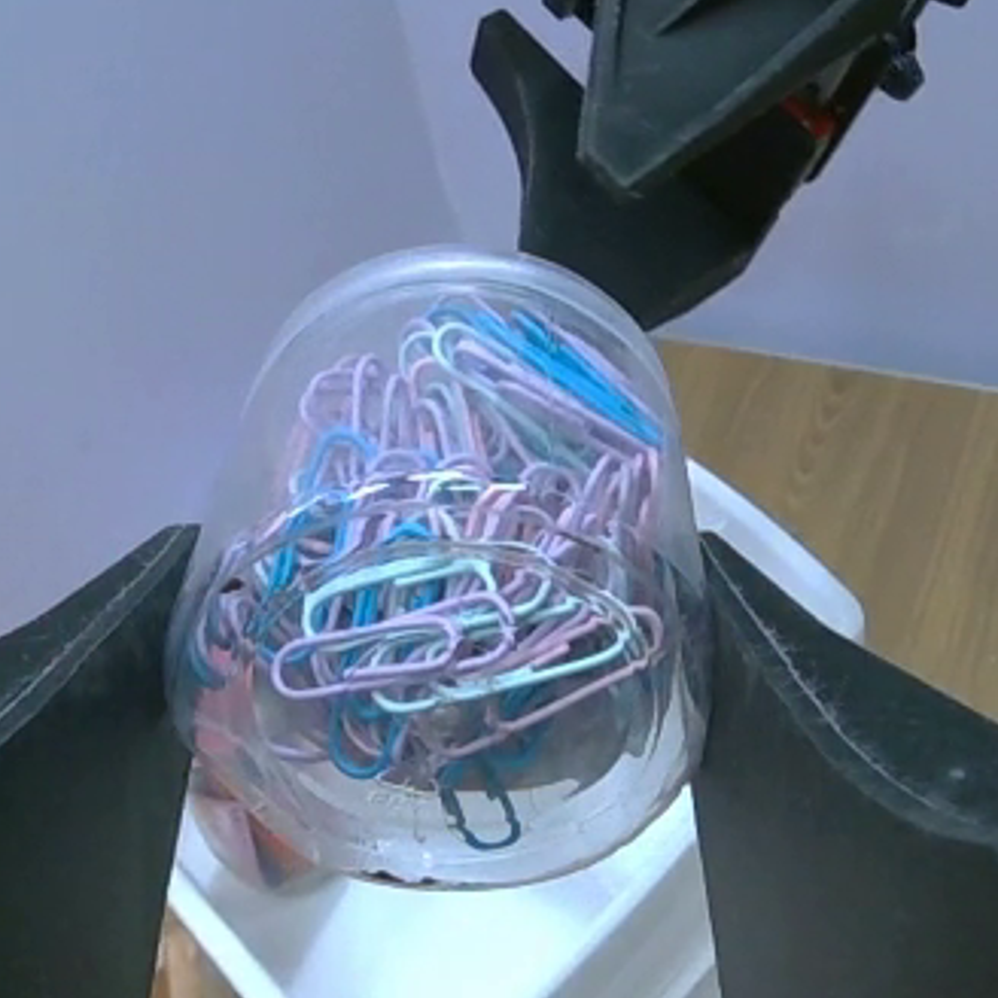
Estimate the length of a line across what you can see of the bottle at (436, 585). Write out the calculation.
True size ≈ 7.0 cm
Edges: (431, 883), (443, 251)
Apparent size = sqrt((443 - 431)^2 + (883 - 251)^2) = 632 px
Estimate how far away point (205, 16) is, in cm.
71.0
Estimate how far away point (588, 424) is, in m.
0.126
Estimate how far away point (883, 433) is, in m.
0.787
